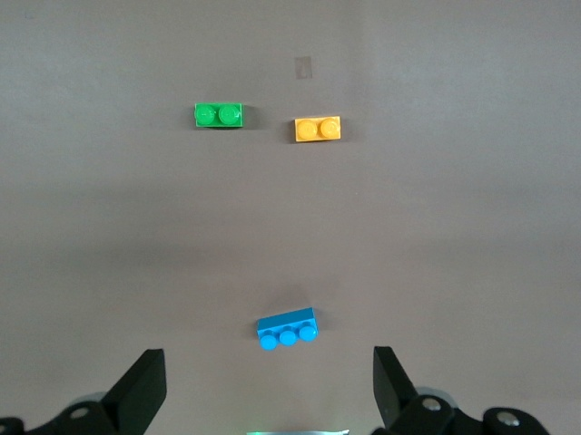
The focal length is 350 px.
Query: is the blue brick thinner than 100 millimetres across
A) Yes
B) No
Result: A)
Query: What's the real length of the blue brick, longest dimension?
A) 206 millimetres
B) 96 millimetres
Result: B)
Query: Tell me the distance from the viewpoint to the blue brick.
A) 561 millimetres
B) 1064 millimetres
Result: A)
